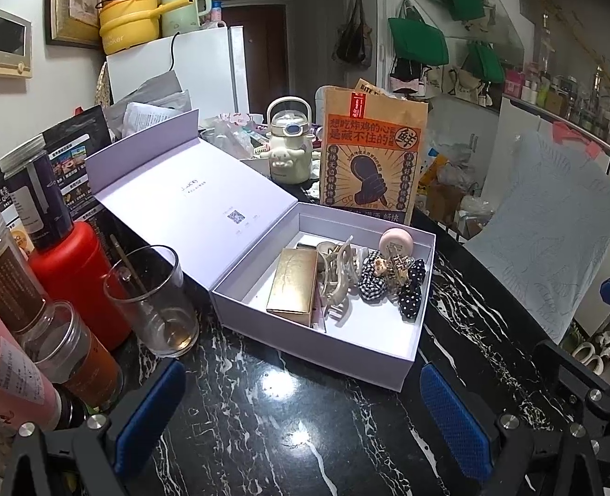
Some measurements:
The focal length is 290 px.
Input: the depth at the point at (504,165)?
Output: Roughly 1390 mm
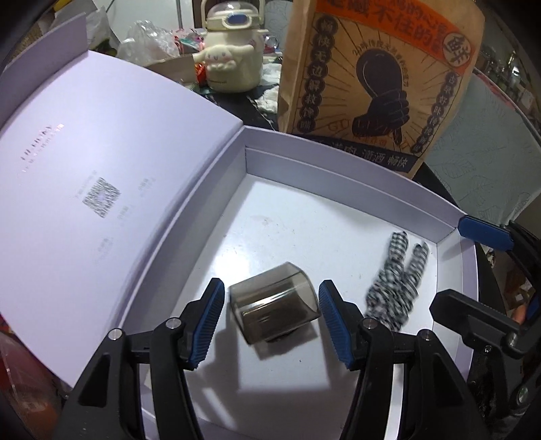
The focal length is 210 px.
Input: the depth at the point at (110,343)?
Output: Roughly 53 mm
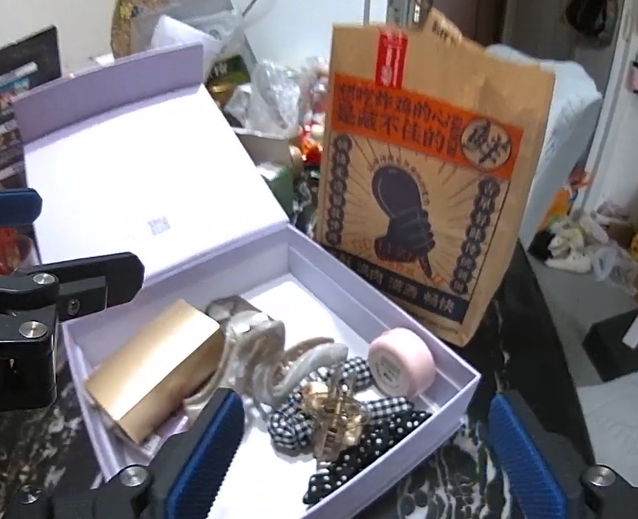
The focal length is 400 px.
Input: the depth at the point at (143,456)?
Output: Roughly 236 mm
